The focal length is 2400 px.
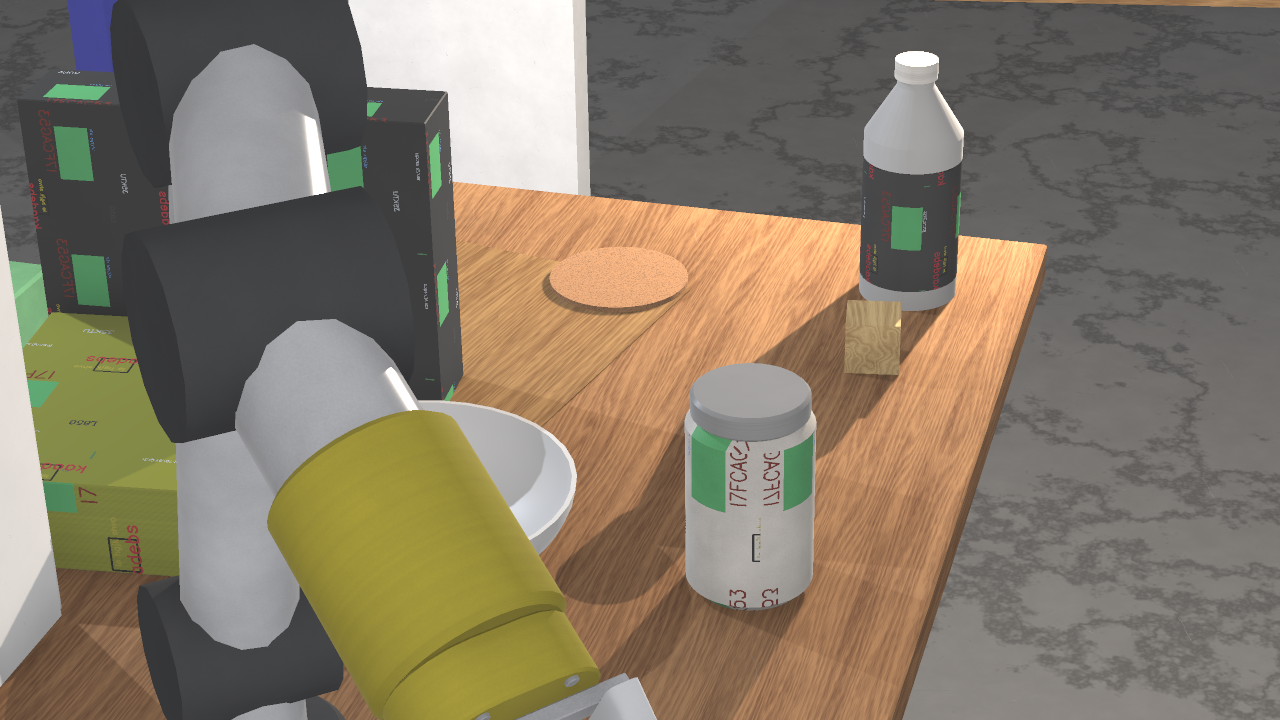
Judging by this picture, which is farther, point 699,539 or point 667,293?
point 667,293

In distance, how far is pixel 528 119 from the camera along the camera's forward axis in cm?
307.3

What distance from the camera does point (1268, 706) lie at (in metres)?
2.56

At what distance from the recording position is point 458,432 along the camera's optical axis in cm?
80.5

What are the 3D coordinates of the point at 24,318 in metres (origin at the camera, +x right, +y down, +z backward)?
(-0.765, -0.052, -2.986)

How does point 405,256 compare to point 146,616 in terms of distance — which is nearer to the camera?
point 146,616

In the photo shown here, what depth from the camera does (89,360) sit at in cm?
152.7

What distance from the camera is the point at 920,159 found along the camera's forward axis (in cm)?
165.1

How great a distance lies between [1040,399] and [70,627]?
198.7 centimetres

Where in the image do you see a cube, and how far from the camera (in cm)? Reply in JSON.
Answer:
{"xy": [872, 337], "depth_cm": 161.1}

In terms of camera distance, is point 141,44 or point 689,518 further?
point 689,518

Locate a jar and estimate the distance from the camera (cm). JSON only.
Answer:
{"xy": [750, 486], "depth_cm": 132.9}

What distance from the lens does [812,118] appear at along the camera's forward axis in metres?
4.03

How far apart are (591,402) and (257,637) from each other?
1.578 feet

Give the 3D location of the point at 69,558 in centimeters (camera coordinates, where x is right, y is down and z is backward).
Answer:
(-33.7, 11.7, -141.7)

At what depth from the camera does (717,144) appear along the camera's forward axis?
393.7 cm

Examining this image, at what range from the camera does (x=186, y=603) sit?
1148 millimetres

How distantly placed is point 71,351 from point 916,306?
0.58m

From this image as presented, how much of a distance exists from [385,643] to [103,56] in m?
3.08
